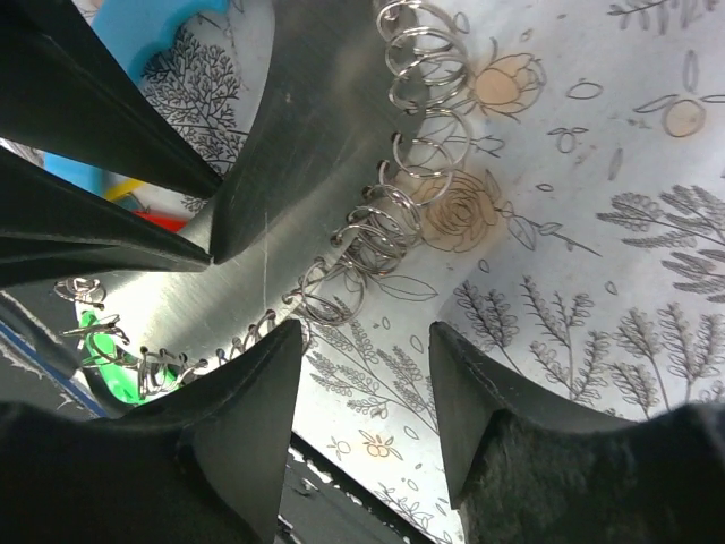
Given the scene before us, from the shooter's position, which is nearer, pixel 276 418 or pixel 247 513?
pixel 247 513

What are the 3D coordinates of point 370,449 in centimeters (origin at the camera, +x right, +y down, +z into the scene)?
(0.2, 6.8, 17.5)

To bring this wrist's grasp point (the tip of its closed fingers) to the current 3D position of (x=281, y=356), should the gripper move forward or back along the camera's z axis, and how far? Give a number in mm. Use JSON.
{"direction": "back", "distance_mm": 35}

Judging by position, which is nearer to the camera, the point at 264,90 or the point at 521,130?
the point at 521,130

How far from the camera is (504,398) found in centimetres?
8.3

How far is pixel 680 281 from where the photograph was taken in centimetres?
12.4

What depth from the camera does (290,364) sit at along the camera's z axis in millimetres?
127

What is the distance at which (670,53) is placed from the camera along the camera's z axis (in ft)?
0.367

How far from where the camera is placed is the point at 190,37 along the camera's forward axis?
0.156 metres

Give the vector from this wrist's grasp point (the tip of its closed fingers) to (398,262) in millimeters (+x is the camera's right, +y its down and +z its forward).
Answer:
(11, -24, 2)

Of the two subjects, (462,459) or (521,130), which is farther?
(521,130)

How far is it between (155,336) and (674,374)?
7.31 inches

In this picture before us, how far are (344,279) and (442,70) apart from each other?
75mm

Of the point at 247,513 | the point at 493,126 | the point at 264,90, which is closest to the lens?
the point at 247,513

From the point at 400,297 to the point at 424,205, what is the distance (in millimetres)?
33

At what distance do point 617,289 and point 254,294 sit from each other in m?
0.121

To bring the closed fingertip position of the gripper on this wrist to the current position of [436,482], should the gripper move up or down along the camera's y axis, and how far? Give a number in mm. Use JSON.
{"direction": "down", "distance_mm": 60}

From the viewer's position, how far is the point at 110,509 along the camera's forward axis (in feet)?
0.153

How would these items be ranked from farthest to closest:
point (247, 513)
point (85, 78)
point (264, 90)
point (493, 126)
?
point (264, 90)
point (493, 126)
point (85, 78)
point (247, 513)

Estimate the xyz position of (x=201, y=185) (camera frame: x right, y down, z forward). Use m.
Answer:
(-0.058, -0.032, 0.156)

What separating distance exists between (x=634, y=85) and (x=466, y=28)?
4.8cm

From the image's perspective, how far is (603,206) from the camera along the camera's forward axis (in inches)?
4.95

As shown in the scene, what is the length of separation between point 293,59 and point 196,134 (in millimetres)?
48

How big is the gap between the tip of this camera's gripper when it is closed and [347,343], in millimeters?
19

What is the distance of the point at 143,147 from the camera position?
134 mm

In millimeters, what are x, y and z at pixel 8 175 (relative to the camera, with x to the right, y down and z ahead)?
(-74, -21, 90)

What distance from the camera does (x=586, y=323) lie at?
13.6 centimetres
